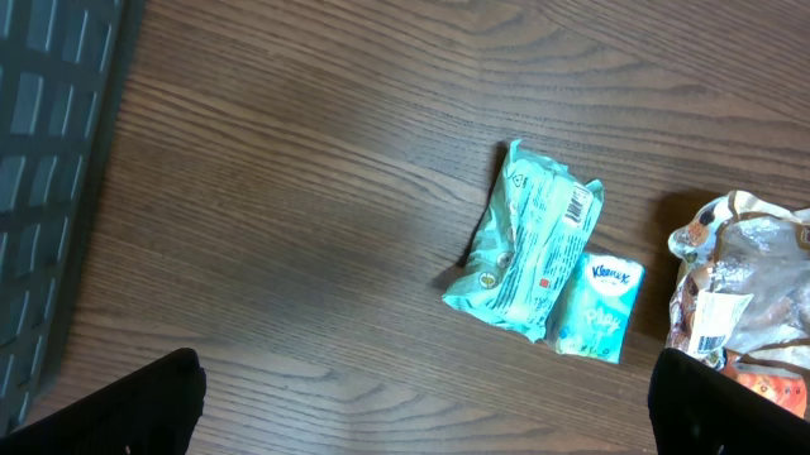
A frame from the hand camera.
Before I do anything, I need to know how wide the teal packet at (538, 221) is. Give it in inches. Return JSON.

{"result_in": 2.7}

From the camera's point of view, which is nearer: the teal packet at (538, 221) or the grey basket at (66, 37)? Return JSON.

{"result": "grey basket"}

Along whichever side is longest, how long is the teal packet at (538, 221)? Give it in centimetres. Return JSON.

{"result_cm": 12.1}

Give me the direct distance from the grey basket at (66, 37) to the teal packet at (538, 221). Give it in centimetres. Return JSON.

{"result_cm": 27.2}

